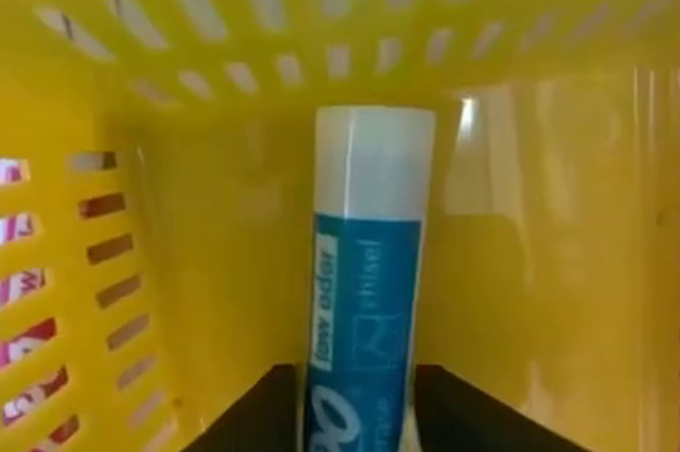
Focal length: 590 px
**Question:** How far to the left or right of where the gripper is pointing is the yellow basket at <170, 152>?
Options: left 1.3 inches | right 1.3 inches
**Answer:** left 1.3 inches

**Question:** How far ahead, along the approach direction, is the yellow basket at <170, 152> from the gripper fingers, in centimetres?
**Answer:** 0.9 centimetres.

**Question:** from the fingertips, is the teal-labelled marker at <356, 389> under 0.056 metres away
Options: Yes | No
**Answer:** Yes

